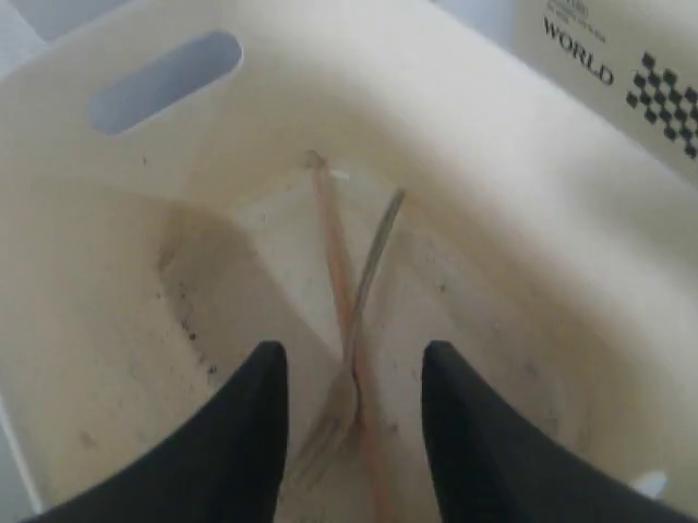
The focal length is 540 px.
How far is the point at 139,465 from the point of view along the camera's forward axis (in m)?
0.07

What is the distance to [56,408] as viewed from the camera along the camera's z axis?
153 mm

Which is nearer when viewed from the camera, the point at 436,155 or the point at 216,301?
the point at 436,155

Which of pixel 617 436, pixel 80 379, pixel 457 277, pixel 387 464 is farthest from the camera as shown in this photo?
pixel 457 277

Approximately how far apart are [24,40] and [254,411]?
0.29 m

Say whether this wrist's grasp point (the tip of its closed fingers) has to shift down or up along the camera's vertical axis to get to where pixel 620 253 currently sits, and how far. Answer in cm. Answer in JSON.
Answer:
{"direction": "up", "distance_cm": 2.7}

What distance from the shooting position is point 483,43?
0.569 ft

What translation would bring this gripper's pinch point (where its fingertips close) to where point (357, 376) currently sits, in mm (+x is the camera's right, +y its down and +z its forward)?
(3, 37, 146)

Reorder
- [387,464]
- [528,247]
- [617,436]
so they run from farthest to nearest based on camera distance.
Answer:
[387,464] > [528,247] > [617,436]

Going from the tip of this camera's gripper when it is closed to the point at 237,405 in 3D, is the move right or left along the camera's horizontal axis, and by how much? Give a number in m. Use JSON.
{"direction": "left", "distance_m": 0.020}

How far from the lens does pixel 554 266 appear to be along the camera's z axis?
21.0 cm

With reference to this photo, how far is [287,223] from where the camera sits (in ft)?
1.01

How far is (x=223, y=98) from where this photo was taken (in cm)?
25.7

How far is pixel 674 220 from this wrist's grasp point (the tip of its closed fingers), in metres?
0.10

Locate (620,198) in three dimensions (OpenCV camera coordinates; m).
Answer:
(0.080, -0.011, 0.159)

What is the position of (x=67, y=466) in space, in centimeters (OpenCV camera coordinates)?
(-7.2, 5.9, 14.0)

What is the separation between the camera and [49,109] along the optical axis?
211 mm

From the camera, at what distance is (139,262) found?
27.7cm

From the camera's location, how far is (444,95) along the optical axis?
0.21 m

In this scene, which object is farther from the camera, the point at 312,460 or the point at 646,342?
the point at 312,460

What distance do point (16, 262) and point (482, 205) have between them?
0.588 ft

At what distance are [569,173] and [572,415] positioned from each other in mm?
125

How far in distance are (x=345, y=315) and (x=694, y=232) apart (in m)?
0.17

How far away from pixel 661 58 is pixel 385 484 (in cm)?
21.8

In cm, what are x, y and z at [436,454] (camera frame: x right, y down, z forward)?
(1.7, 4.2, 10.5)

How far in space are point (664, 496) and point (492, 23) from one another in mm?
304

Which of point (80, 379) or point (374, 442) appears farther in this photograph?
point (374, 442)
